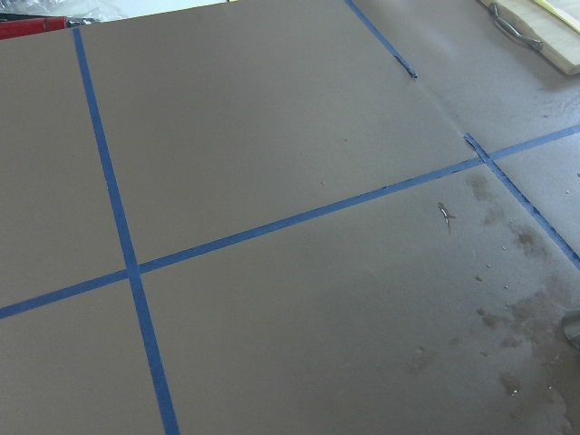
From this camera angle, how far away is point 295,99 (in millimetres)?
524

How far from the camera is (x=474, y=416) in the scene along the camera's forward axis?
33.1 cm

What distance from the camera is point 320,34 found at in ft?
1.978

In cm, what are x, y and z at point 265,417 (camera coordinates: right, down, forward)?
(-1.9, 15.1, 32.2)

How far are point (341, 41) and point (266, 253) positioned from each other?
35.8 centimetres

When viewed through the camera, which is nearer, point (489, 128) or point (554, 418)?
point (554, 418)

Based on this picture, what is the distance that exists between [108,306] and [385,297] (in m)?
0.244

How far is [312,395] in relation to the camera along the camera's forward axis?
1.092ft

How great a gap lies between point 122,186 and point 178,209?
0.066 meters

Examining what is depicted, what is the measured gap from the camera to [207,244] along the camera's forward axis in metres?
0.403

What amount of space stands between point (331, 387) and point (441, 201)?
22.8cm

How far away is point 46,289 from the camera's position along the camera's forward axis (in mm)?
368

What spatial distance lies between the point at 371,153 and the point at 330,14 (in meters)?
0.282

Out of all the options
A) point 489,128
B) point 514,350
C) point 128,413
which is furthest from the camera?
point 489,128

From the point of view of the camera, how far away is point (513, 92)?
55.6 cm

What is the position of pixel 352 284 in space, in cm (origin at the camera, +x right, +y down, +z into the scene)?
(5.7, 5.9, 38.9)

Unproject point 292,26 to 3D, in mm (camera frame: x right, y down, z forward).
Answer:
(3, -279, 609)

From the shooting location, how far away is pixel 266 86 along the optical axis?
534mm

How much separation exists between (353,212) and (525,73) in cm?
35.7

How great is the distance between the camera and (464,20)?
0.646 m

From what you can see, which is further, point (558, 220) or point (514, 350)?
point (558, 220)

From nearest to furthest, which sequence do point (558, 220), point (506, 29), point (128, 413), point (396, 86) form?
point (128, 413)
point (558, 220)
point (396, 86)
point (506, 29)

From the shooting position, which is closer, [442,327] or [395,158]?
[442,327]
